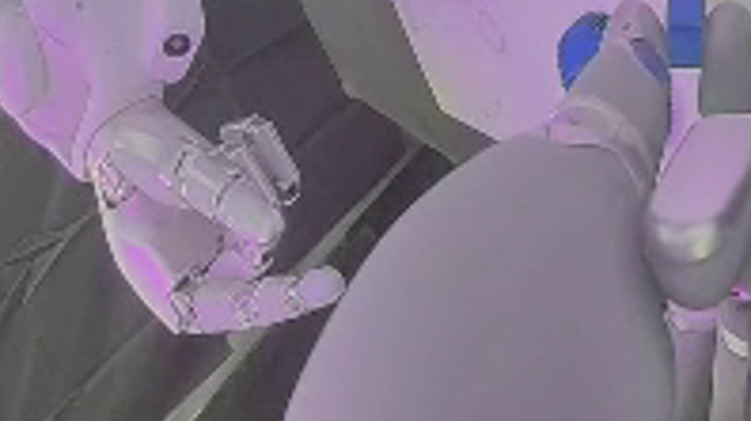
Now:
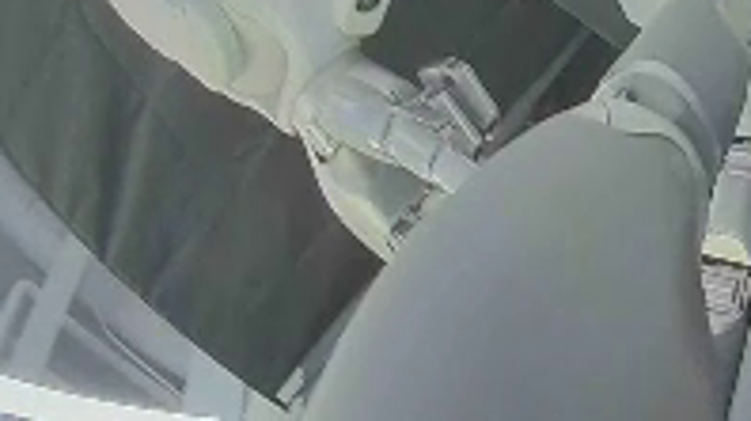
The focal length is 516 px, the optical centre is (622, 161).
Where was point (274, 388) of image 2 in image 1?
out of view
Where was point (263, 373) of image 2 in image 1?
out of view
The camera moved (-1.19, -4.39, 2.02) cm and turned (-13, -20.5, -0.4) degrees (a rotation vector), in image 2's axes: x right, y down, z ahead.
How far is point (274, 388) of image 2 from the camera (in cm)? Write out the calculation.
In image 1: out of view, so can't triangulate
Depth ≈ 119.2 cm
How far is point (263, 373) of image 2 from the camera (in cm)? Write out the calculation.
In image 1: out of view, so can't triangulate
Depth ≈ 116.5 cm
